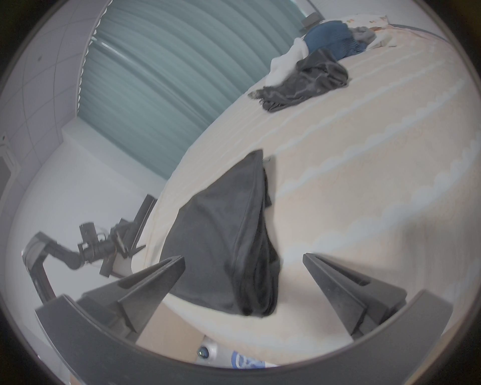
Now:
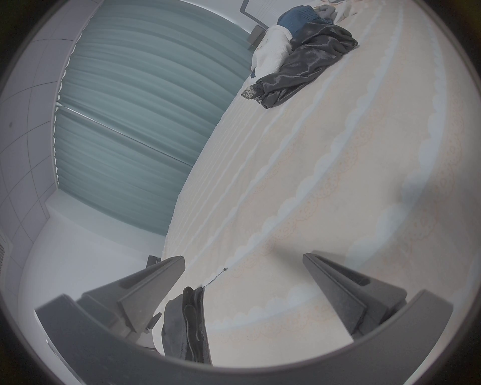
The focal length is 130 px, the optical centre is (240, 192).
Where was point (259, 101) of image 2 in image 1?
[261, 102]
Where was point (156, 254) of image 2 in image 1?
[154, 193]
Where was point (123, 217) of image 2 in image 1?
[133, 154]
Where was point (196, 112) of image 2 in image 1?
[227, 74]
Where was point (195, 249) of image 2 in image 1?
[185, 193]
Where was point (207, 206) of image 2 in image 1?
[202, 167]
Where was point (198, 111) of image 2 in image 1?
[229, 74]
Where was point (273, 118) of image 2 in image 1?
[260, 122]
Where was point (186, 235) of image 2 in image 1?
[183, 183]
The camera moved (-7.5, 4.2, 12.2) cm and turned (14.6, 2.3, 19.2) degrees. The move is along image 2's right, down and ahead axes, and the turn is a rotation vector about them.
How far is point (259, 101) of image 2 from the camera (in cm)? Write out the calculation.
Same point in image 1: (261, 102)
Lens distortion: too large to triangulate
Depth: about 26.6 cm
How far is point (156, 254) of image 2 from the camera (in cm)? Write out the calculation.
Same point in image 1: (154, 193)
Lens distortion: too large to triangulate
Depth: about 194.5 cm
